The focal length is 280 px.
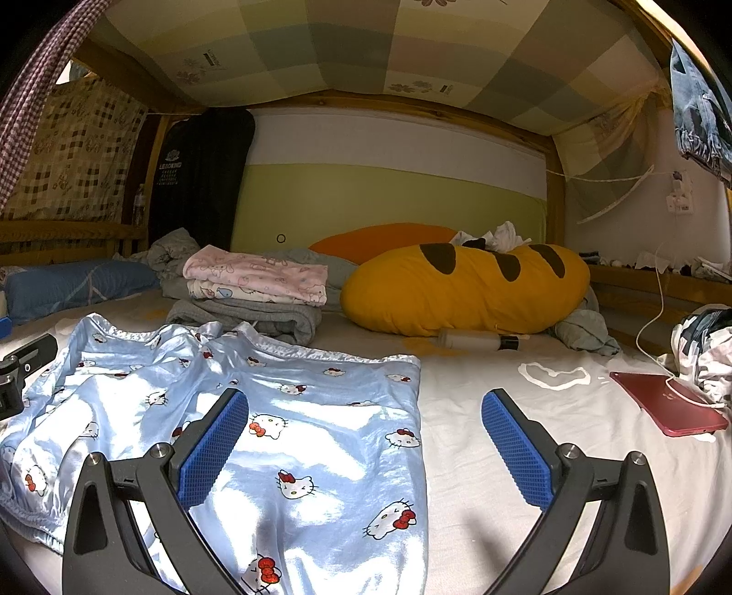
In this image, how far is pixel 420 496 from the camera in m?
0.138

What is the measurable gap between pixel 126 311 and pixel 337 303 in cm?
57.7

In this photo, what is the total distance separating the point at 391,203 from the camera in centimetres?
111.2

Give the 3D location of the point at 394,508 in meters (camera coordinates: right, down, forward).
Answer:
(0.016, 0.112, 0.129)

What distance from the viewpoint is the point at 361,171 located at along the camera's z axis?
108.4cm

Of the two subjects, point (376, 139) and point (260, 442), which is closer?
point (260, 442)

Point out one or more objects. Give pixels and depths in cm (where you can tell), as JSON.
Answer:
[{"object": "white bed sheet", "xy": [473, 465], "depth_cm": 18.9}, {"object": "white cord", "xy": [637, 340]}]

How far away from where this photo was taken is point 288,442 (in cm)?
19.8

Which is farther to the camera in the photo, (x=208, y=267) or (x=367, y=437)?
(x=208, y=267)

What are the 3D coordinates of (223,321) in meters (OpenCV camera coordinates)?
(-0.256, 0.023, 0.458)

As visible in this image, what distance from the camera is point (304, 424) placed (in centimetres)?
21.8

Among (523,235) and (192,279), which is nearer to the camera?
(192,279)

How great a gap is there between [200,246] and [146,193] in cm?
46.1

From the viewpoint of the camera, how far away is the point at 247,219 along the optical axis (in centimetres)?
109.9

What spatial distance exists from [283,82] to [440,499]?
1.237 meters

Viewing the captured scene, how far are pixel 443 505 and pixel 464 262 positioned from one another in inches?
20.67

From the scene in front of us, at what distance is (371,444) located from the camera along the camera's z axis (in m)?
0.205

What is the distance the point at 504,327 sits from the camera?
0.615 m
